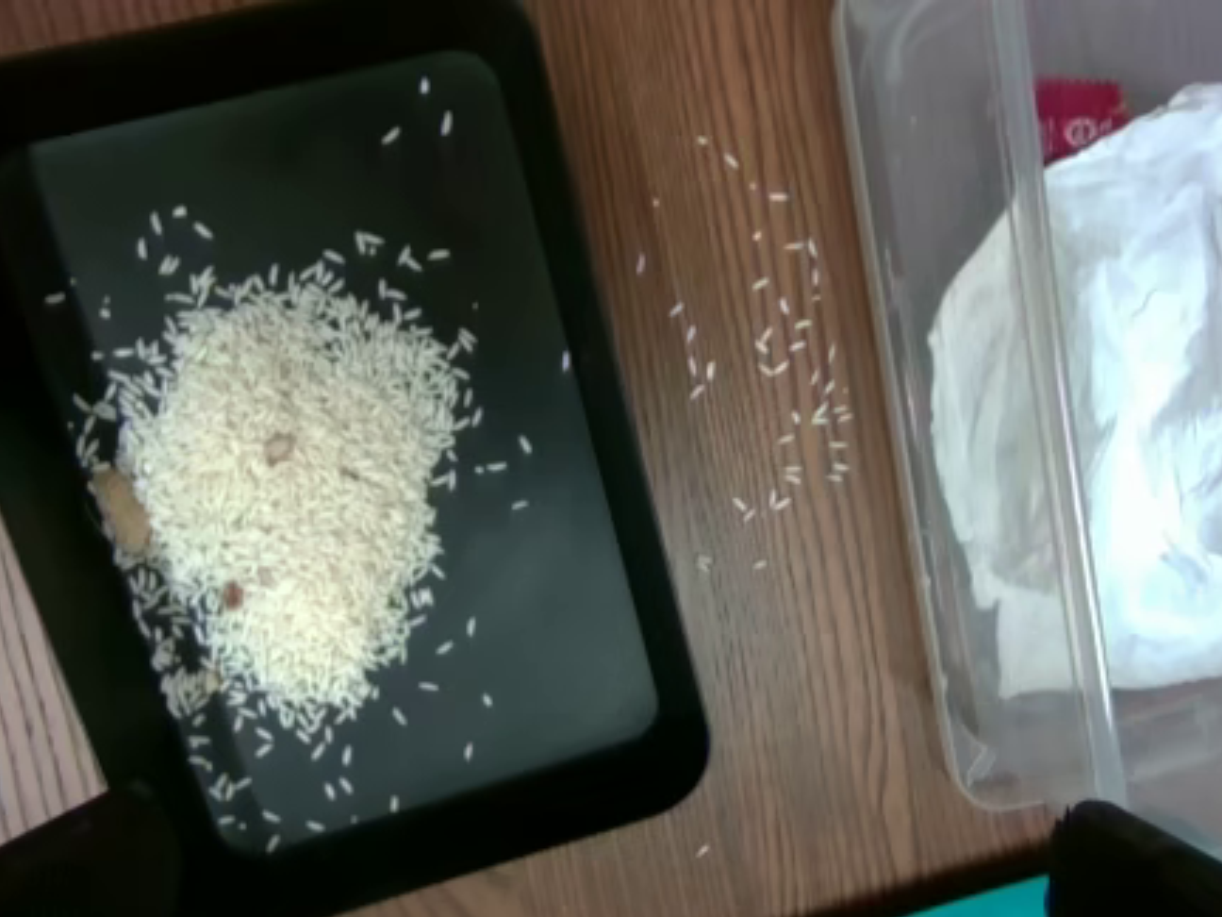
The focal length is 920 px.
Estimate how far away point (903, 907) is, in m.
0.377
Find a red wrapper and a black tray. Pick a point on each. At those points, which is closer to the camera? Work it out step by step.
Red wrapper: at (1081, 117), depth ≈ 29.1 cm
Black tray: at (643, 652), depth ≈ 34.2 cm
Comparison: 29.1 < 34.2
Answer: red wrapper
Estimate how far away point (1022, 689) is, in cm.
35.4
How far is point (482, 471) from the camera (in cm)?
32.1
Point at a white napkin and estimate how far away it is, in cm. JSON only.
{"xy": [1152, 423], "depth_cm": 31.4}
